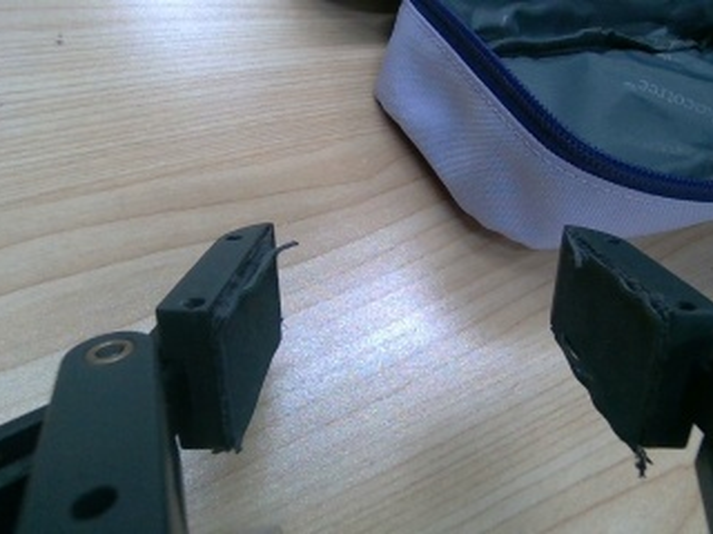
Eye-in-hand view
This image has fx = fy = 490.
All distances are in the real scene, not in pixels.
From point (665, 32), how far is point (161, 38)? About 24.7 cm
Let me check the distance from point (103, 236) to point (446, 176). About 10.1 cm
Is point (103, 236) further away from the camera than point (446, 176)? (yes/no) No
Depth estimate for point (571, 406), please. About 13.0 cm
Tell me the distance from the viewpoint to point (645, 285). About 7.4 cm
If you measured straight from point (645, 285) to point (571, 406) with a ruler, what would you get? About 6.9 cm
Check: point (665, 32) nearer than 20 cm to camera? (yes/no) No
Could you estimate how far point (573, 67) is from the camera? About 21.0 cm
